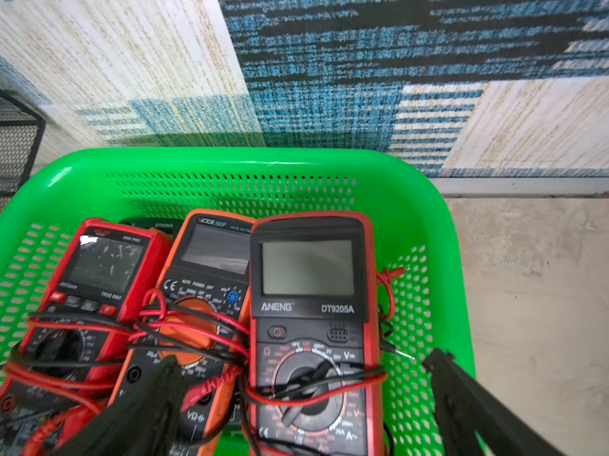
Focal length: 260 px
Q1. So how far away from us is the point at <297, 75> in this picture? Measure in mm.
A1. Around 226 mm.

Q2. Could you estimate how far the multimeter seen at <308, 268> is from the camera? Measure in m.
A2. Depth: 0.173 m.

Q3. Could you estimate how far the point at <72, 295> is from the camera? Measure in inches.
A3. Close to 8.2 in.

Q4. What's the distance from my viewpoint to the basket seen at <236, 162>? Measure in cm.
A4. Roughly 22.3 cm from the viewpoint.

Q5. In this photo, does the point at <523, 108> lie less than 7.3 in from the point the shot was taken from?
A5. no

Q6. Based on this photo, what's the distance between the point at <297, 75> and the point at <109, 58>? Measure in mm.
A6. 165 mm

